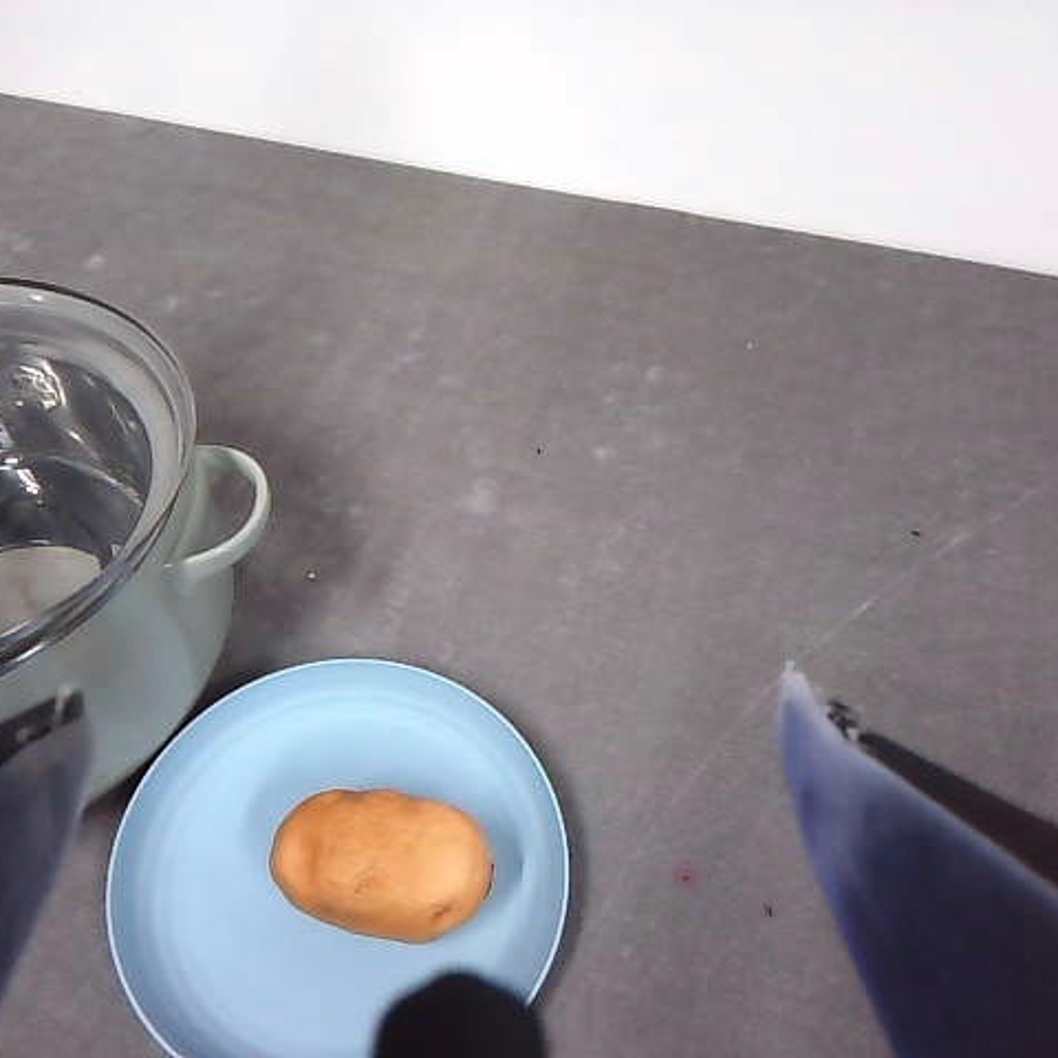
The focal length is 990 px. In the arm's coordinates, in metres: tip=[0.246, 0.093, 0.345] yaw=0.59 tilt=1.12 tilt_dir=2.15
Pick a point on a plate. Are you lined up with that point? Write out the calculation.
Plate: at (228, 840)
Where the gripper would land if lowered vertically: below the picture
Gap right in the picture ≈ -0.087 m
Gap up in the picture ≈ 0.136 m
Picture right, in the arm's axes = (cos(yaw), sin(yaw)) = (cos(0.59), sin(0.59)) = (0.831, 0.556)
Picture up, in the arm's axes = (-sin(yaw), cos(yaw)) = (-0.556, 0.831)
Move = gap right · picture right + gap up · picture up = -0.087 · (0.831, 0.556) + 0.136 · (-0.556, 0.831) = (-0.148, 0.065) m
Goal = tip + move = (0.246, 0.093) + (-0.148, 0.065) = (0.098, 0.158) m
Distance to move = √((-0.148)² + 0.065²) = 0.162 m
Lined up (within 0.02 m)? 0.162 ≥ 0.02, so no
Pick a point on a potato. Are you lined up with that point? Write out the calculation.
Potato: at (380, 862)
Where the gripper would land if lowered vertically: below the picture
Gap right in the picture ≈ -0.015 m
Gap up in the picture ≈ 0.104 m
Picture right, in the arm's axes = (cos(yaw), sin(yaw)) = (cos(0.59), sin(0.59)) = (0.831, 0.556)
Picture up, in the arm's axes = (-sin(yaw), cos(yaw)) = (-0.556, 0.831)
Move = gap right · picture right + gap up · picture up = -0.015 · (0.831, 0.556) + 0.104 · (-0.556, 0.831) = (-0.070, 0.078) m
Goal = tip + move = (0.246, 0.093) + (-0.070, 0.078) = (0.176, 0.171) m
Distance to move = √((-0.070)² + 0.078²) = 0.105 m
Lined up (within 0.02 m)? 0.105 ≥ 0.02, so no
